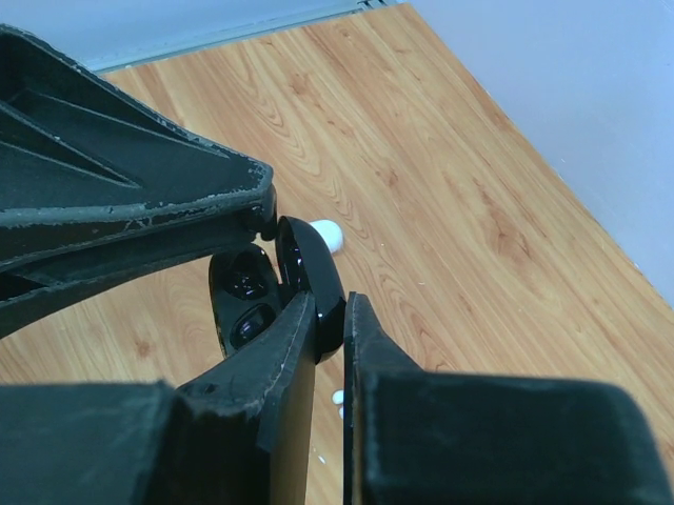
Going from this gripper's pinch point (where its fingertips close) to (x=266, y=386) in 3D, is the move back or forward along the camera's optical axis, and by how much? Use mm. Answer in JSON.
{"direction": "back", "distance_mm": 73}

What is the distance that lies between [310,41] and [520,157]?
0.35 meters

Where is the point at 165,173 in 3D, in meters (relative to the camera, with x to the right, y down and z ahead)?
(-0.047, -0.022, 0.124)

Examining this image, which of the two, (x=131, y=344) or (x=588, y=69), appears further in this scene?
(x=588, y=69)

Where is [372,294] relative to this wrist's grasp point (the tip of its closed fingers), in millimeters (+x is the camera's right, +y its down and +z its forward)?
(44, 29, 358)

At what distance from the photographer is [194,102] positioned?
1.880 feet

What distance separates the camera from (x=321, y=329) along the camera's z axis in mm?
135

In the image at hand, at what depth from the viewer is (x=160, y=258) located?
13.2 cm

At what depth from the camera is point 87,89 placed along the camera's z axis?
0.12 meters

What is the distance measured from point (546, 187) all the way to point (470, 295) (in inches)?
8.87

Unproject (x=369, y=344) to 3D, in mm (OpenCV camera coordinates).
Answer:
(7, 20, 97)

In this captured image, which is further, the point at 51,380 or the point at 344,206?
the point at 344,206

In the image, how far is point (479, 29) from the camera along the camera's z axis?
2.191 ft

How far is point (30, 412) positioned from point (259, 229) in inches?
4.38

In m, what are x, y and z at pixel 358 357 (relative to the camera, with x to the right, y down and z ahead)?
(0.004, 0.021, 0.089)

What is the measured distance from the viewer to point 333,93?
63.0cm

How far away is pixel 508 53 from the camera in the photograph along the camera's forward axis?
644 millimetres

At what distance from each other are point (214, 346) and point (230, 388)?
0.39 metres

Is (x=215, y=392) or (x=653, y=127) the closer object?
(x=215, y=392)

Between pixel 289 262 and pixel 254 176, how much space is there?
3.2 centimetres

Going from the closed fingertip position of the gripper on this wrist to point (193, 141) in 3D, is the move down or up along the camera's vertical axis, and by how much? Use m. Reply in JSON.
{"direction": "up", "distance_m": 0.049}

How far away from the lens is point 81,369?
1.355ft

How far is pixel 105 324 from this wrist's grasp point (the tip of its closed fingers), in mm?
363

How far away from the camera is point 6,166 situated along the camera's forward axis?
112 millimetres

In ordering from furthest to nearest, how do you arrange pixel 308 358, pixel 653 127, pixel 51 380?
pixel 653 127, pixel 51 380, pixel 308 358

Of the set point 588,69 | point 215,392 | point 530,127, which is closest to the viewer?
point 215,392

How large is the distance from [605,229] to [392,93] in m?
0.36
